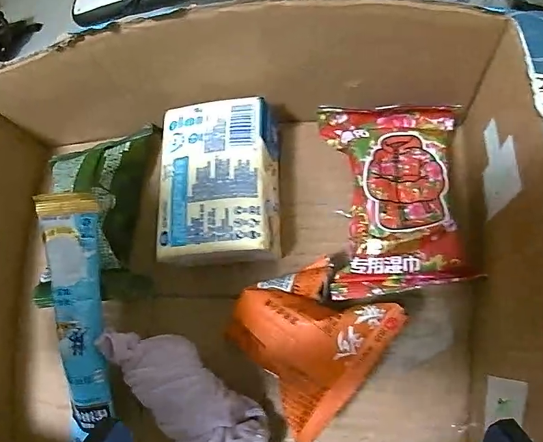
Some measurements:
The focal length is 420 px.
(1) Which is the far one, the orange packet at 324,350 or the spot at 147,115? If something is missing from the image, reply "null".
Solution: the spot at 147,115
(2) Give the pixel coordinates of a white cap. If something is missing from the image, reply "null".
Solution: null
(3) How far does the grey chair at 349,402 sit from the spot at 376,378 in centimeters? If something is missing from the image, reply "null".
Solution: null
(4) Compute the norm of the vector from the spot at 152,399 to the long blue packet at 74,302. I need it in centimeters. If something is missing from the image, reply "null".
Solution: 7 centimetres
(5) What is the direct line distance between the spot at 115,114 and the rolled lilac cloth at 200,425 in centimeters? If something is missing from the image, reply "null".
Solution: 20 centimetres
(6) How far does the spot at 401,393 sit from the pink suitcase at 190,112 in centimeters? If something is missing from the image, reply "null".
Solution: null
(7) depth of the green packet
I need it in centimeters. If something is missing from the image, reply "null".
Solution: 25 centimetres
